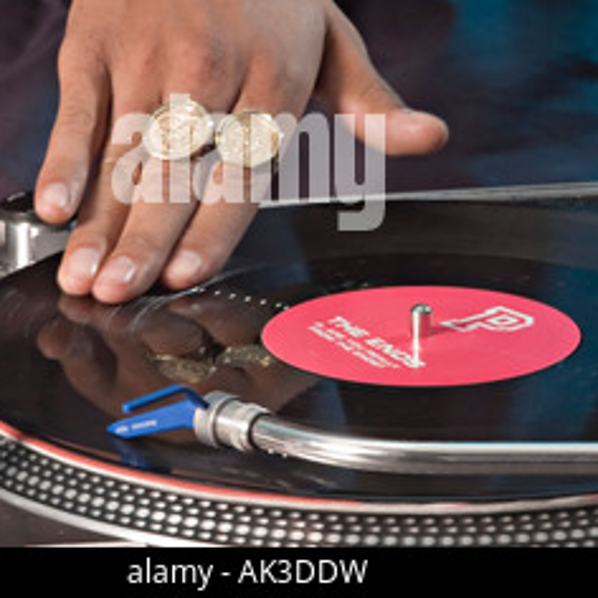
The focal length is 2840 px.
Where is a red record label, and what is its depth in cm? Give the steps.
Location: (424, 353)
Edges: (262, 335), (578, 335)
Apparent size = 578 - 262 = 316 px
Actual size ≈ 9.5 cm
Distance = focal length * actual size / apparent size = 2840 * 9.5 / 316 = 85.4 cm
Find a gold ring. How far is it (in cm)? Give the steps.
Location: (178, 130)
Edges: (143, 143), (211, 117)
Apparent size = sqrt((211 - 143)^2 + (143 - 117)^2) = 73 px
Actual size ≈ 2.4 cm
Distance = focal length * actual size / apparent size = 2840 * 2.4 / 73 = 93.4 cm
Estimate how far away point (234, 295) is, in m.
0.892
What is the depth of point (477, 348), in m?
0.847
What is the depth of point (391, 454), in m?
0.757
